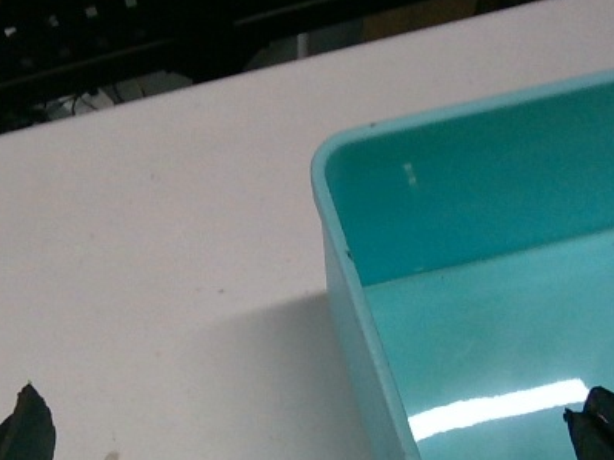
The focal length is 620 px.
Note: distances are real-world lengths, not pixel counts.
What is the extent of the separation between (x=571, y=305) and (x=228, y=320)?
142mm

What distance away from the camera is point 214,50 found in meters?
0.634

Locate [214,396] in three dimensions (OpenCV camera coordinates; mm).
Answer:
(-37, 67, 243)

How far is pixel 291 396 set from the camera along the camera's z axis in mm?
243

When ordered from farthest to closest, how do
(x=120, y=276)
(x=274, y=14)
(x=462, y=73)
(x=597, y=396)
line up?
(x=274, y=14), (x=462, y=73), (x=120, y=276), (x=597, y=396)

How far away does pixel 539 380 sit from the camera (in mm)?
246

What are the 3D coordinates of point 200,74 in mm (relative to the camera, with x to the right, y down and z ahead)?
(-112, -162, 661)

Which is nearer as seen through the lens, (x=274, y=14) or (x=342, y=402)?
(x=342, y=402)

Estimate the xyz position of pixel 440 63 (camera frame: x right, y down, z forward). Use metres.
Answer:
(0.069, -0.086, 0.338)

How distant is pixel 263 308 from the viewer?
264 mm

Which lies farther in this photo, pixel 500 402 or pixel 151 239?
pixel 151 239

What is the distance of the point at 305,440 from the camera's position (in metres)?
0.234

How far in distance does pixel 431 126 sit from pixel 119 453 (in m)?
0.165

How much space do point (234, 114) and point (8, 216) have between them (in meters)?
0.122

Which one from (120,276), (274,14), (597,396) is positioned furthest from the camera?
(274,14)

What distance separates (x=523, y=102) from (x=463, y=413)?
11.8 cm

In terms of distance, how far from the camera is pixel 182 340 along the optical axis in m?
0.256

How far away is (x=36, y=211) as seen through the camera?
29.1 centimetres

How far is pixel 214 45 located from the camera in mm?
630

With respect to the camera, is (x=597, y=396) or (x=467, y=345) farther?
(x=467, y=345)

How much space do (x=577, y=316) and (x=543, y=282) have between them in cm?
1.9

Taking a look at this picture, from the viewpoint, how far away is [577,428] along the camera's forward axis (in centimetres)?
10.6

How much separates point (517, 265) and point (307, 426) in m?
0.113
